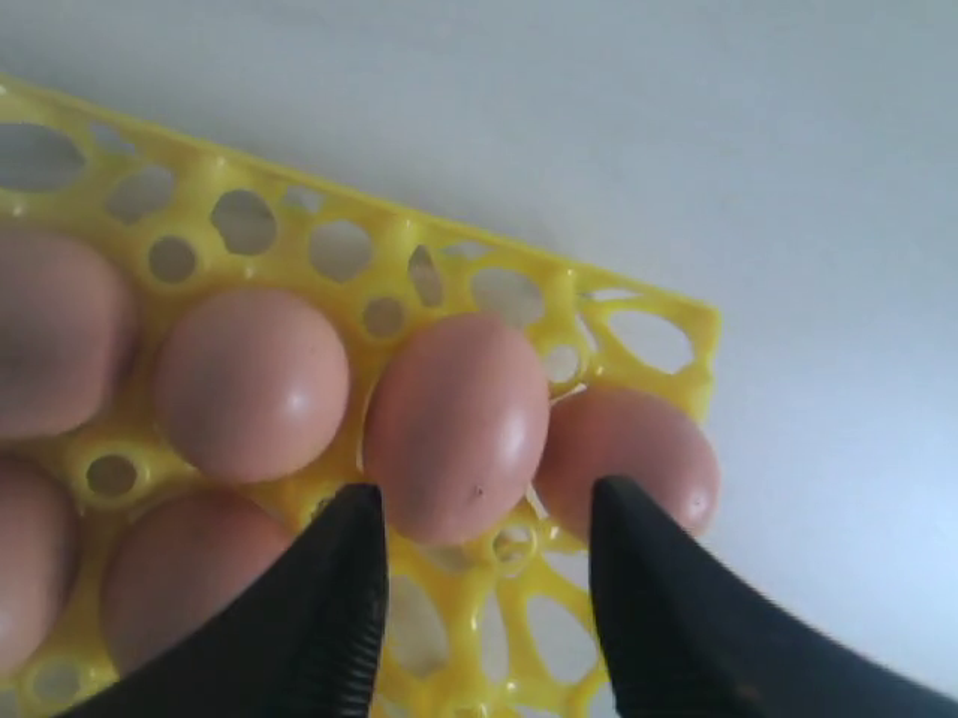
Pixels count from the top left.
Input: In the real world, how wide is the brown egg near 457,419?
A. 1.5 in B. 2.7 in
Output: A. 1.5 in
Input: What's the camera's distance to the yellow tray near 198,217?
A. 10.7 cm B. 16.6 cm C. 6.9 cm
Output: B. 16.6 cm
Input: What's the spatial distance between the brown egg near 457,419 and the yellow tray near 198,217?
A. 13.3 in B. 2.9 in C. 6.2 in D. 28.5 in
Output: B. 2.9 in
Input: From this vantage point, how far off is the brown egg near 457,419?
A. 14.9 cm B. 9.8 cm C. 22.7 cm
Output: A. 14.9 cm
